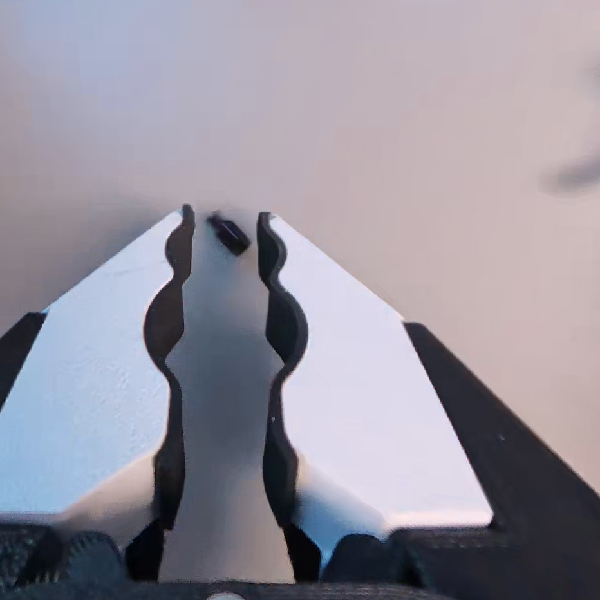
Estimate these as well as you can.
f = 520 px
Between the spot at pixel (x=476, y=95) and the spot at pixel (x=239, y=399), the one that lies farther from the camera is the spot at pixel (x=239, y=399).
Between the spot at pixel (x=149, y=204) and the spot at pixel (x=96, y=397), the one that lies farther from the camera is the spot at pixel (x=149, y=204).
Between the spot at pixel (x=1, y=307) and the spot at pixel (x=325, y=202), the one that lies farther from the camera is the spot at pixel (x=1, y=307).
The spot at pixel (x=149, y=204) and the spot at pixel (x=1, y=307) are 9 cm apart.
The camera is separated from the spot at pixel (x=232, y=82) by 17 cm.
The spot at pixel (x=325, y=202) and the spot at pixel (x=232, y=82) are 5 cm apart.
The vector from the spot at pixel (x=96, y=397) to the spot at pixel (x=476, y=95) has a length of 13 cm.
